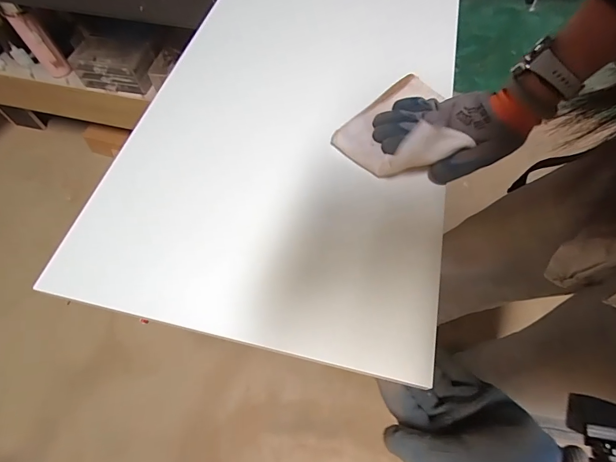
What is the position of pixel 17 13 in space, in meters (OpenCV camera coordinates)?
(-0.837, -0.627, 1.008)

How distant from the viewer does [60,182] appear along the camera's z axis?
4.499ft

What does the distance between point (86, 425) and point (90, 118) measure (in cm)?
103.8

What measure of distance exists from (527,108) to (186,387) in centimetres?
101.0

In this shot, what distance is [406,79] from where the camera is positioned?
0.467 metres

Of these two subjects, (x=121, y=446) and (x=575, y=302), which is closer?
(x=575, y=302)

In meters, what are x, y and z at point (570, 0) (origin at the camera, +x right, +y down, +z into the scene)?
(1.577, -1.387, 2.099)

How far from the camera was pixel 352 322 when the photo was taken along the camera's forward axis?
347 mm

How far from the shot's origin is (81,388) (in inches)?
39.29

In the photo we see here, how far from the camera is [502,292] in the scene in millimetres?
701

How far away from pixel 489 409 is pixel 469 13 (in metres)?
2.559

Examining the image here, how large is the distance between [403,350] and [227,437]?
2.648 feet

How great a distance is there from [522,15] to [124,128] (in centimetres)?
231.5

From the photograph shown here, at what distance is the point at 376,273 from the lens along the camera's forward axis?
1.218 ft

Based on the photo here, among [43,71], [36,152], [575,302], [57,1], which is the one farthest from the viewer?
[36,152]

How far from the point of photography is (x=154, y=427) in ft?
3.110

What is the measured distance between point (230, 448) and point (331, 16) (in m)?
1.693

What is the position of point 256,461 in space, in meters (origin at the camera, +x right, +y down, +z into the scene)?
(-0.136, 0.607, 0.921)

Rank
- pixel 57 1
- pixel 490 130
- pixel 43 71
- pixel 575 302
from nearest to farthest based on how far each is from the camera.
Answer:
pixel 490 130 < pixel 575 302 < pixel 57 1 < pixel 43 71

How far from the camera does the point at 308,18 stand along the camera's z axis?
1426 mm

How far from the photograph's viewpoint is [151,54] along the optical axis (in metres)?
1.128

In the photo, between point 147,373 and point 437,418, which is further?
point 147,373

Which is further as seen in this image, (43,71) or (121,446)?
(43,71)
